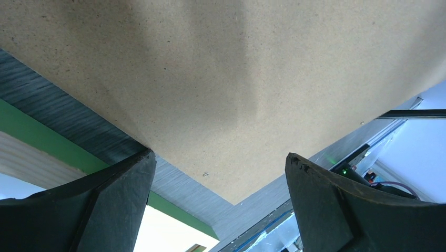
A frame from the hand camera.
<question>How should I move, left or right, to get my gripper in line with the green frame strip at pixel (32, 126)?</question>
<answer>left</answer>
